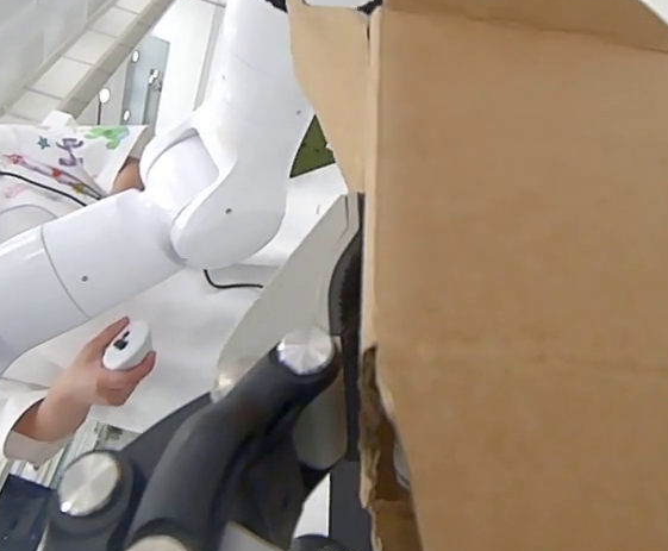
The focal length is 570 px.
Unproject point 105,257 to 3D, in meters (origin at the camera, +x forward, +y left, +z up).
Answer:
(0.495, 0.192, 0.017)

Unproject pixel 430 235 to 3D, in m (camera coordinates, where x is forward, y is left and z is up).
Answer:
(0.076, -0.013, 0.006)

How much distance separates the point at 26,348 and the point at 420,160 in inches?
20.58

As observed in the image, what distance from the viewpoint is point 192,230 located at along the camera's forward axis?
18.34 inches

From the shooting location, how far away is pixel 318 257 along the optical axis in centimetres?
10.3

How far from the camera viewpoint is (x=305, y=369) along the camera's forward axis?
83 millimetres

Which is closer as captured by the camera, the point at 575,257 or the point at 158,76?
the point at 575,257

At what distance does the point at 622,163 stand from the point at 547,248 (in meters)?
0.023

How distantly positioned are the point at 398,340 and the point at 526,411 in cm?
1.6

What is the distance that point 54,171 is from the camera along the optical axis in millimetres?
851

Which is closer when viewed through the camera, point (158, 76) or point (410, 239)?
point (410, 239)

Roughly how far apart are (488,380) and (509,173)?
0.034m

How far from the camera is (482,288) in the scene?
7.1cm

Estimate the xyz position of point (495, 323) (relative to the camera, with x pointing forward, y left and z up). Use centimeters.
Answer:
(6.8, -1.9, -0.6)

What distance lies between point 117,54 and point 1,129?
6070 millimetres

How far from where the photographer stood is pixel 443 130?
3.42 inches

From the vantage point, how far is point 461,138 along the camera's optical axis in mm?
86

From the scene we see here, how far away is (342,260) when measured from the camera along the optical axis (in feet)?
0.324

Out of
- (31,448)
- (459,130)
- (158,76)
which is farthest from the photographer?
(158,76)

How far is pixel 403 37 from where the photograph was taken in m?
0.097

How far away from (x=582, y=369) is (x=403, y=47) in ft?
0.208

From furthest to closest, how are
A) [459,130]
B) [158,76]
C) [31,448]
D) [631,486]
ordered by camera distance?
[158,76] > [31,448] > [459,130] > [631,486]

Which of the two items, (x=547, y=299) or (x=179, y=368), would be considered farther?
(x=179, y=368)
